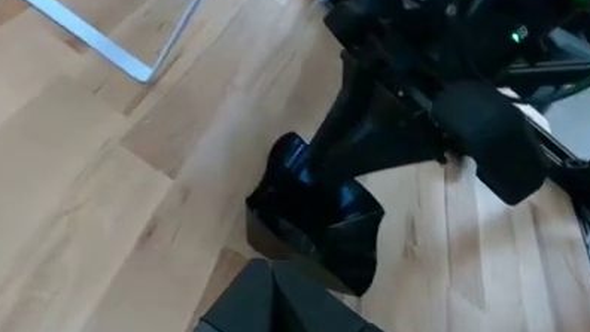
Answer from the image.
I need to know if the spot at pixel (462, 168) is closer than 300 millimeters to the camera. no
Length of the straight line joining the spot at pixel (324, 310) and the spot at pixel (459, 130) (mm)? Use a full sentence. The estimated distance from the spot at pixel (459, 130) to the spot at pixel (324, 310) is 165 millimeters.
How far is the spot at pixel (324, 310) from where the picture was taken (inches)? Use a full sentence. From the lens, the spot at pixel (324, 310) is about 3.1 inches away.
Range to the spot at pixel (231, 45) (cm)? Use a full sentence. Seen from the camera, the spot at pixel (231, 45) lies at a depth of 40.3 centimeters.
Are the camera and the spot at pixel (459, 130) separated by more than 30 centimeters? no
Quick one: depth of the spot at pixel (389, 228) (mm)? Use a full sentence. The spot at pixel (389, 228) is at a depth of 384 millimeters.
